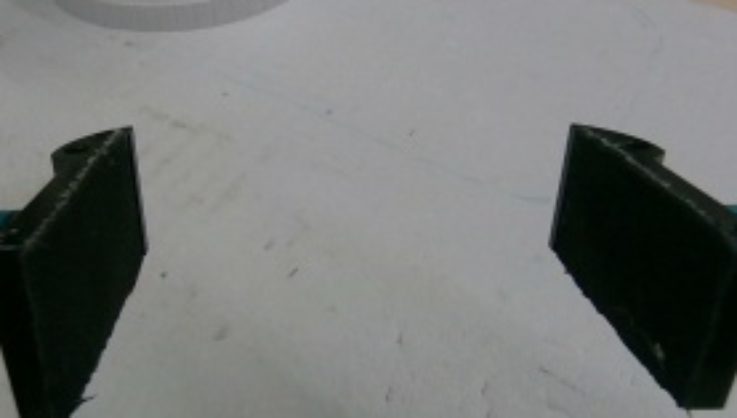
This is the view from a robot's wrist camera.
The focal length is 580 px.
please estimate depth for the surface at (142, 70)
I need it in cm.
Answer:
26.9 cm
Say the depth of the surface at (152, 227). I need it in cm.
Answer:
20.5 cm
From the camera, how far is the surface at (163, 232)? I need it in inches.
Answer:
8.0 in
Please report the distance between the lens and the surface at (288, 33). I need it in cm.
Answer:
29.8 cm
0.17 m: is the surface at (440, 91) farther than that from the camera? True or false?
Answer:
true
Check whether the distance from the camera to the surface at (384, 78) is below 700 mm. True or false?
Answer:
true
